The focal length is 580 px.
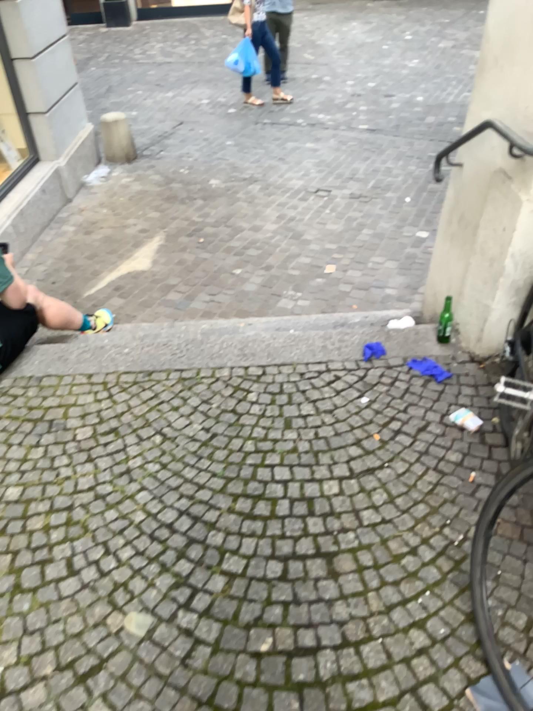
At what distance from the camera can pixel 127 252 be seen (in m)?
4.34

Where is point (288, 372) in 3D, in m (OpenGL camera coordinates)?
(0.10, -0.10, -2.45)

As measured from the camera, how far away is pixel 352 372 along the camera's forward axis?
2430 mm

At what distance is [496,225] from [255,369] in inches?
43.4

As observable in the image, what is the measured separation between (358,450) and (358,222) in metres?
2.96

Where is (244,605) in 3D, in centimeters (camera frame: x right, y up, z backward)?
(-6, -69, -157)

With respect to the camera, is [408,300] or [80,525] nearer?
[80,525]

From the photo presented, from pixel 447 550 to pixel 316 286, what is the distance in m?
2.40

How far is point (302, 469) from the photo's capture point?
78.6 inches

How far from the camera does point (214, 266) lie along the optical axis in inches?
163

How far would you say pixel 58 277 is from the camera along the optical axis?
4.00 m

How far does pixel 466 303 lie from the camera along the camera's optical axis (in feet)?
8.00

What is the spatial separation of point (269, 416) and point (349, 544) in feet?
2.11

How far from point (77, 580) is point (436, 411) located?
136 centimetres

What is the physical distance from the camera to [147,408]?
7.55 ft

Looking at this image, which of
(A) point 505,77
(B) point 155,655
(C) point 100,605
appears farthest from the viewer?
(A) point 505,77

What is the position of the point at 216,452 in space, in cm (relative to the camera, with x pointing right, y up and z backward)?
(-17, -37, -208)

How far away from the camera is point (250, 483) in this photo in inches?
76.7

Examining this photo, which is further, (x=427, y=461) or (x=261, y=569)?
(x=427, y=461)

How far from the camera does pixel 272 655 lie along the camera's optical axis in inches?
57.3

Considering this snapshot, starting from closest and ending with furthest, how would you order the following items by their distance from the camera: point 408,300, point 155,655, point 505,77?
1. point 155,655
2. point 505,77
3. point 408,300

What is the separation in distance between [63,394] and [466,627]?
169 cm

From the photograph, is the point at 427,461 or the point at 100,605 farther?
the point at 427,461
